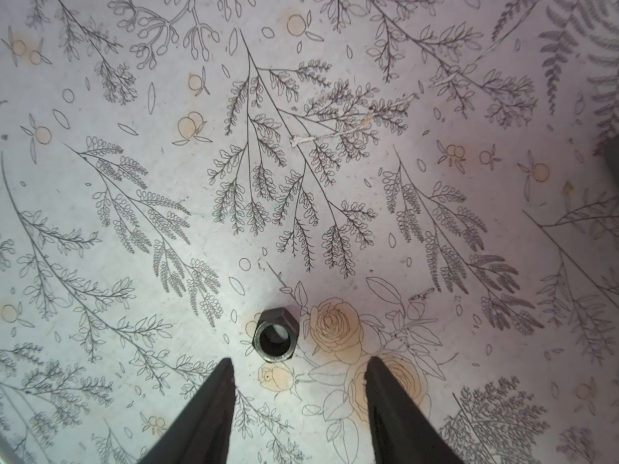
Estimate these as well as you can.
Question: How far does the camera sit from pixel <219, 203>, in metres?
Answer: 0.129m

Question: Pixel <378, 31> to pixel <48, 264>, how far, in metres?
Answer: 0.199m

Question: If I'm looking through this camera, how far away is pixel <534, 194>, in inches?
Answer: 5.1in

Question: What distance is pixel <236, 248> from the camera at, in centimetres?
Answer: 13.2cm

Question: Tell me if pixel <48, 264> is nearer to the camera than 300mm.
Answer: Yes

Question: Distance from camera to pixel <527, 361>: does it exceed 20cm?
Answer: No

